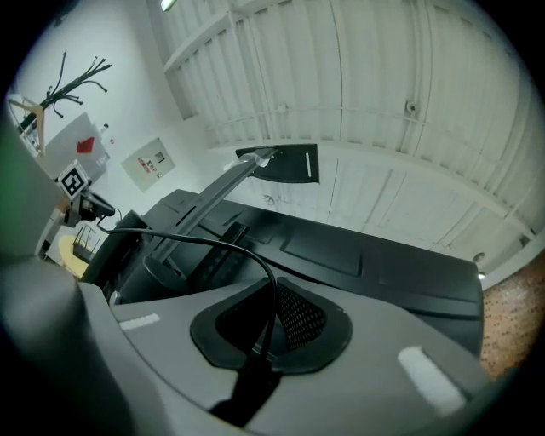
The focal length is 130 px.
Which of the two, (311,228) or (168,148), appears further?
(168,148)

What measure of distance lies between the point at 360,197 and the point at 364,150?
60.2cm

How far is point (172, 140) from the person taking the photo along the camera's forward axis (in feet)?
4.447

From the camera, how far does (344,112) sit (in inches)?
33.19

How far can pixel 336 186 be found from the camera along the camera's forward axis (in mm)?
1440

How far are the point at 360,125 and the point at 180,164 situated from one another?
223.9 centimetres

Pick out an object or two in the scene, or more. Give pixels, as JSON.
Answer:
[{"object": "cable", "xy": [204, 242]}]

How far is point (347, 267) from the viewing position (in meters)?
0.171

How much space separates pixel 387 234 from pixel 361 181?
3.105 feet

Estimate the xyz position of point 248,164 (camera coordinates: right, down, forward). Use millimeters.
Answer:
(-51, -104, 245)

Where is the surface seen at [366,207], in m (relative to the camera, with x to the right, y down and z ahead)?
(1.159, -0.116, 1.398)

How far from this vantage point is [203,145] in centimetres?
178.8

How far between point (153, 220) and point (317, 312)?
613 millimetres

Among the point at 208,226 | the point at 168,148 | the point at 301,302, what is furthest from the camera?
the point at 168,148

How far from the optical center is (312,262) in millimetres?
192

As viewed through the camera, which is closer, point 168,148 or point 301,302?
point 301,302

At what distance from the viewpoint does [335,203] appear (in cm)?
163.3

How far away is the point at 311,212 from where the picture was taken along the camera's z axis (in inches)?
79.45
